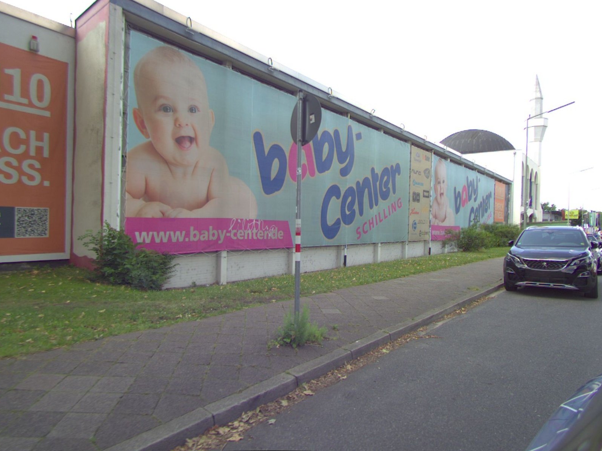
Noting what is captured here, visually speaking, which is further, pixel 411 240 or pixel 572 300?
pixel 411 240

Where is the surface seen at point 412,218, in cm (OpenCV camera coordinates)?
(705, -44, 2440)

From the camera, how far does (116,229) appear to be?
30.1 ft

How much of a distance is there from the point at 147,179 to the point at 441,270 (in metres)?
9.61

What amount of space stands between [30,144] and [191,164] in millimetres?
4268

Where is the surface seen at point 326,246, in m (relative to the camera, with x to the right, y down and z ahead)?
(1.17, 0.96, 17.58)

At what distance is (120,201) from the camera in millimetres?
9901

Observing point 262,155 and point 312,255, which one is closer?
point 262,155

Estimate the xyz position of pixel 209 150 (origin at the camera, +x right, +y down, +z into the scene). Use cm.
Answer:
(-297, -232, 1177)

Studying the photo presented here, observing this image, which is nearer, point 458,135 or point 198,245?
point 198,245

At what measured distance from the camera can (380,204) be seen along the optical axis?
68.7ft

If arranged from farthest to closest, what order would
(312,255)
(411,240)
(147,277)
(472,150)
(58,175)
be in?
1. (472,150)
2. (411,240)
3. (312,255)
4. (58,175)
5. (147,277)

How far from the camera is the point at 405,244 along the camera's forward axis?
24.2 m

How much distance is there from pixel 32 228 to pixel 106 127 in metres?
3.49

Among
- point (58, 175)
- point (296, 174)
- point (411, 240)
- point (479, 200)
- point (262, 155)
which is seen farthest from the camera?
point (479, 200)

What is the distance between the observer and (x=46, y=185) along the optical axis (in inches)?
388

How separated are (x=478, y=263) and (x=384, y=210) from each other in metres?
6.84

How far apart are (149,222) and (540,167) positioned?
71.1 meters

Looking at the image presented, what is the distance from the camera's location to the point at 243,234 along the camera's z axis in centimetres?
1305

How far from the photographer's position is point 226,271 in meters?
12.5

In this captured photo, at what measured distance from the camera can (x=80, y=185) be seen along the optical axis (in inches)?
390

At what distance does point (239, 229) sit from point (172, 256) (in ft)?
9.22

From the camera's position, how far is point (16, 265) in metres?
9.39
